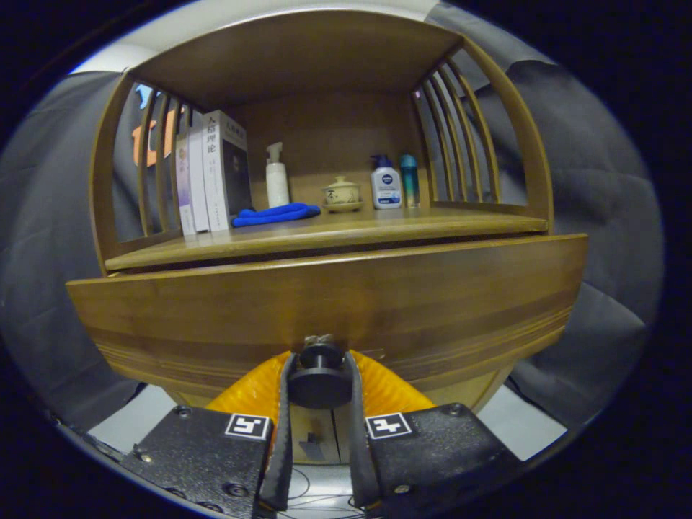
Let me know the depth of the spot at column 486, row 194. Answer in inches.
12.5

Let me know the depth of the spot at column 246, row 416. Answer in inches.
2.3

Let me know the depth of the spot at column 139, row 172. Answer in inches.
8.5

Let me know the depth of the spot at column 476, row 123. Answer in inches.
10.4

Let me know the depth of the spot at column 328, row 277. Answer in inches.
5.3

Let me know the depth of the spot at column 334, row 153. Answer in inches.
19.1

